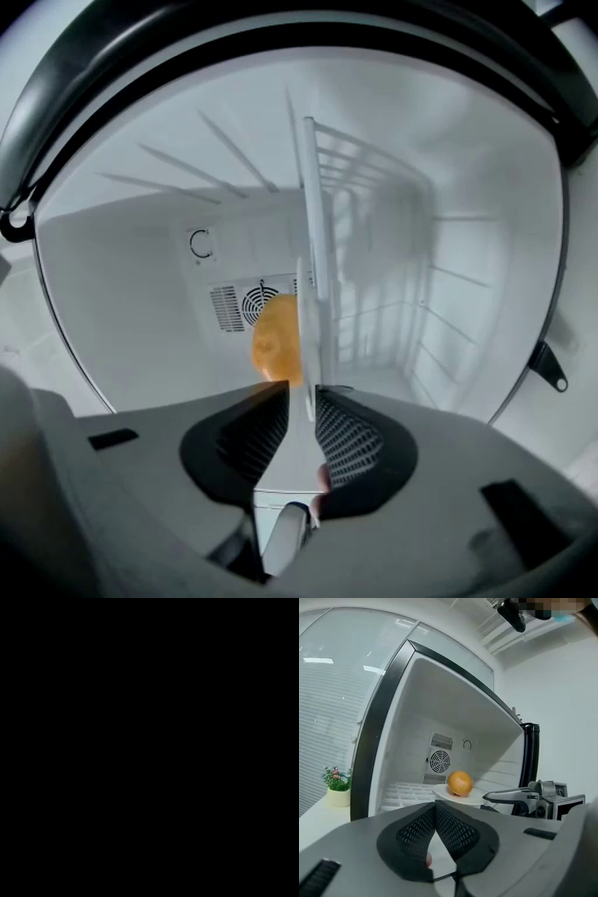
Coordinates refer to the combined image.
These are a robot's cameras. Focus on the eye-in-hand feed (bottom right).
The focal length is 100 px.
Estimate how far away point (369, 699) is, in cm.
49.1
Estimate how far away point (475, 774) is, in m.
0.42
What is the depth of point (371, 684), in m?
0.49
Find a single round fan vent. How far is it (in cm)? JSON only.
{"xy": [439, 761], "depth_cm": 36.3}
